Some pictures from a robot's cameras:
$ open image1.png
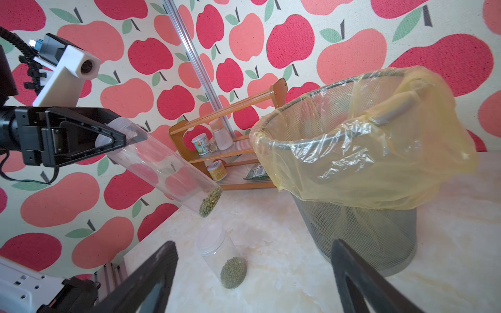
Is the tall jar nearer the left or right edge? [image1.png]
left
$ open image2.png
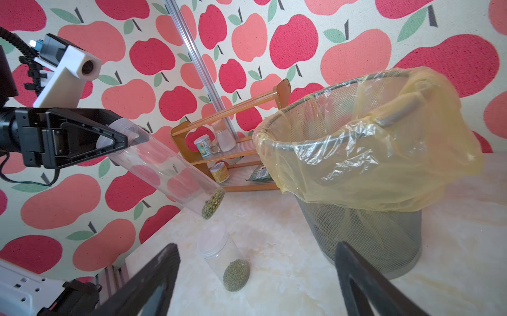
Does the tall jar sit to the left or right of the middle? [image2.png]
left
